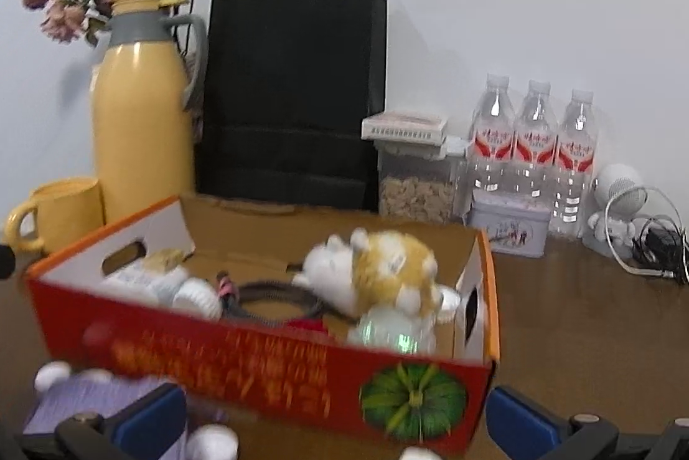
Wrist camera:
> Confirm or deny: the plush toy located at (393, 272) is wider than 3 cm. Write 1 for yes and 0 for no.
1
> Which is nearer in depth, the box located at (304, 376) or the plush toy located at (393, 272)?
The closer one is the box.
